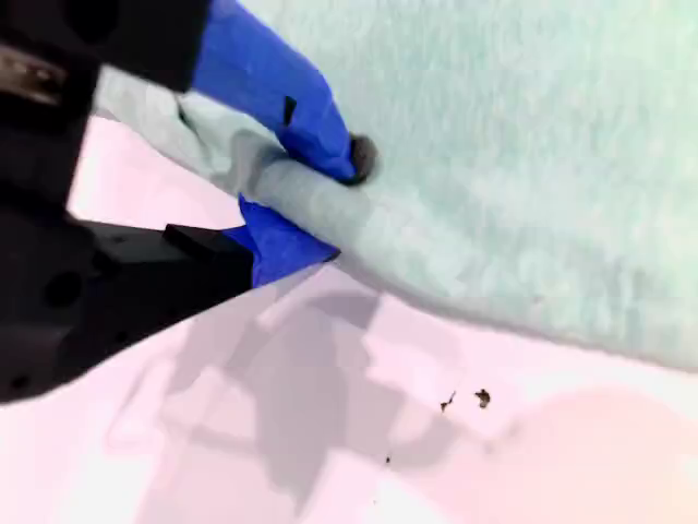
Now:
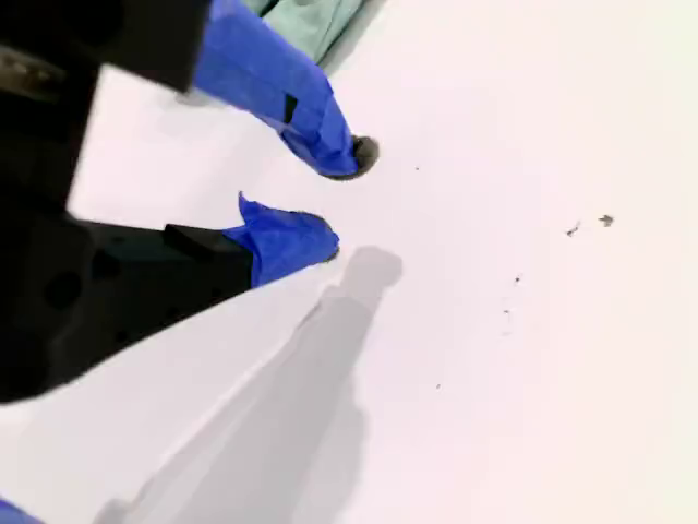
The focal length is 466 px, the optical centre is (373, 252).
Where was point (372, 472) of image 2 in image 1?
out of view
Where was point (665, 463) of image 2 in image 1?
out of view
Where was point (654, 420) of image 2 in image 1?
out of view
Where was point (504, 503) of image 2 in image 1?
out of view
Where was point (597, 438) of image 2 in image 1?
out of view
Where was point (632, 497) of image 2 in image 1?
out of view
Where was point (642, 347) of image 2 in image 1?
out of view
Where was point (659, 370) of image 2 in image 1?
out of view
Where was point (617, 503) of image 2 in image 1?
out of view
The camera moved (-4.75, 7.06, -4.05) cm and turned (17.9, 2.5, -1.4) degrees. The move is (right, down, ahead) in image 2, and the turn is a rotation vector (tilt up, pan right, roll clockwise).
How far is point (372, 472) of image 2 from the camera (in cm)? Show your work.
In image 1: out of view, so can't triangulate
Depth ≈ 12.0 cm
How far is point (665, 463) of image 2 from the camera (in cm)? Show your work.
In image 1: out of view, so can't triangulate
Depth ≈ 9.8 cm
